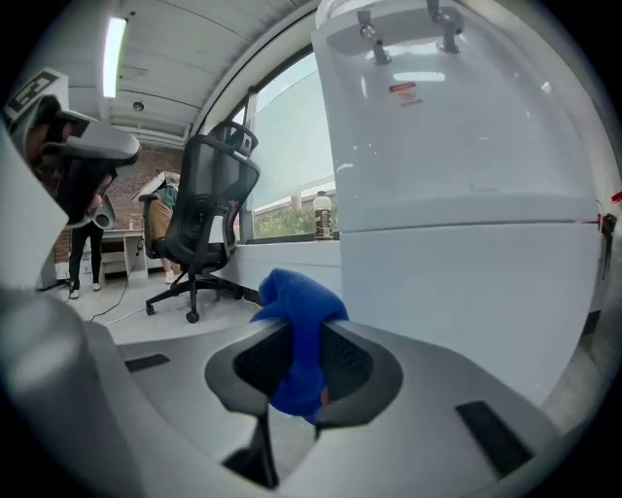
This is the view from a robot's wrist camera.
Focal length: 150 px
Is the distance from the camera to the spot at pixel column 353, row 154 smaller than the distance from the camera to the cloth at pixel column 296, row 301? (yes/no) No.
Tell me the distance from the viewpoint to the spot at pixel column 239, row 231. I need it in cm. About 141.8cm.
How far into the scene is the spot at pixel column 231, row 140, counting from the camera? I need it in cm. About 62.0cm.
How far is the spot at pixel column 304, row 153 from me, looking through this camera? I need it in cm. About 101.6cm.
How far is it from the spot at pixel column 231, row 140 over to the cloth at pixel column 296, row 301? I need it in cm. About 89.4cm.
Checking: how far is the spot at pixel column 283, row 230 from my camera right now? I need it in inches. About 48.2in.
